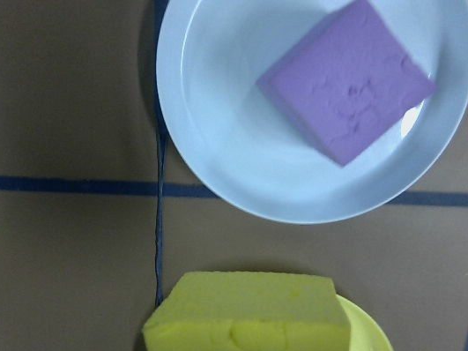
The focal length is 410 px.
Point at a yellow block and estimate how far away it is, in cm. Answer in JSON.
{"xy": [253, 348], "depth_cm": 11.8}
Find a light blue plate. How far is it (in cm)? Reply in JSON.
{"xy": [225, 149], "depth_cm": 27.8}
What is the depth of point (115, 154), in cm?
28.4
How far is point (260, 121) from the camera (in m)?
0.273
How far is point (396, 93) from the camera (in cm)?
21.6
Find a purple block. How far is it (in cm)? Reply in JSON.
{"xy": [345, 81], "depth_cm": 21.3}
